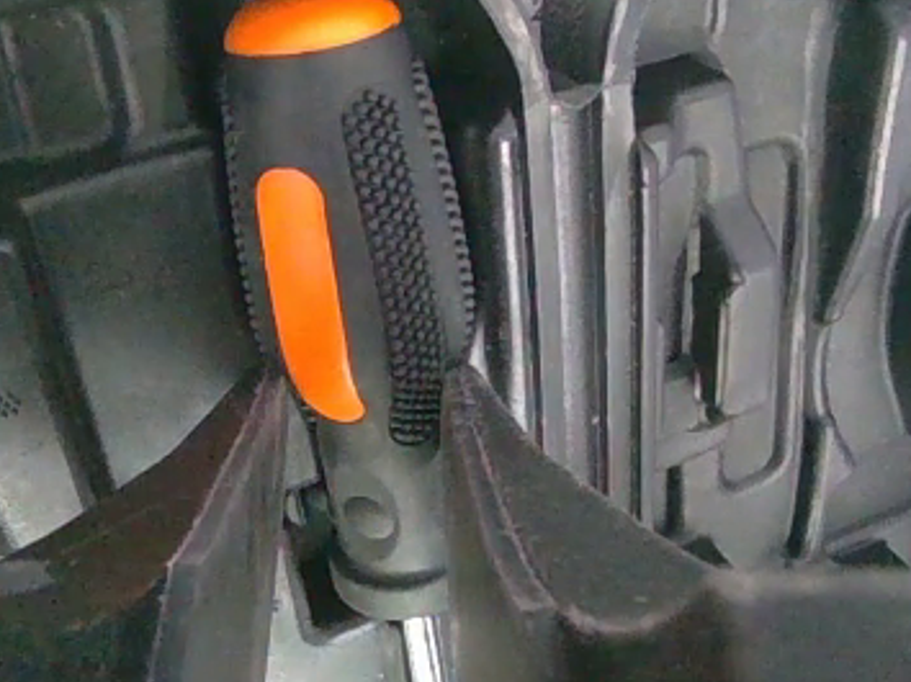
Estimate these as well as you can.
<question>Does the direction the gripper faces take it within 25 mm of the screwdriver at x=335, y=147?</question>
<answer>no</answer>
<question>How far should the end effector advance along its axis to be level with the screwdriver at x=335, y=147, in mm?</question>
<answer>about 9 mm</answer>
